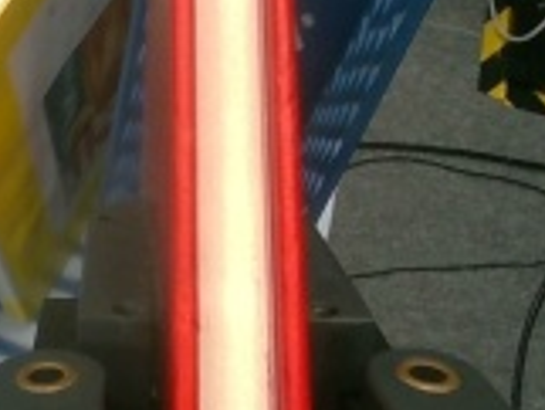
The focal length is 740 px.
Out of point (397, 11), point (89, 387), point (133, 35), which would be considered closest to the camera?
point (89, 387)

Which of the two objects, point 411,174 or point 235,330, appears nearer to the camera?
point 235,330

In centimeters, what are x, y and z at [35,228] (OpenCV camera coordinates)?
(-11.4, 1.1, 34.1)

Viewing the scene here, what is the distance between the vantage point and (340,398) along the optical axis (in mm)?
79

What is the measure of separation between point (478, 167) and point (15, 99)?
3.768ft

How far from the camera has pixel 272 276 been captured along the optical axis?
0.071m

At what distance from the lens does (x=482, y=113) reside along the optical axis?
1.375m

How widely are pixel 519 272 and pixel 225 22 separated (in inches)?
49.16

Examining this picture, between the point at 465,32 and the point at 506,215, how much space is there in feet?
1.198

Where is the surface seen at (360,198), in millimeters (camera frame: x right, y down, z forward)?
(135, -11, 1248)

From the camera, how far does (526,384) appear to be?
1.183 m

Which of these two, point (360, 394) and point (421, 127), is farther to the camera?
point (421, 127)

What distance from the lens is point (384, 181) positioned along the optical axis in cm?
127.0

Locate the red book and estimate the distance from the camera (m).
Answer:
(228, 140), 0.074 m

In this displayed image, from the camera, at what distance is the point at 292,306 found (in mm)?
71

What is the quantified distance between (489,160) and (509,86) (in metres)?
0.166

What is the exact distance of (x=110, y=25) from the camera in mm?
331

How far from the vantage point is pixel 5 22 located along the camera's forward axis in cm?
23.0
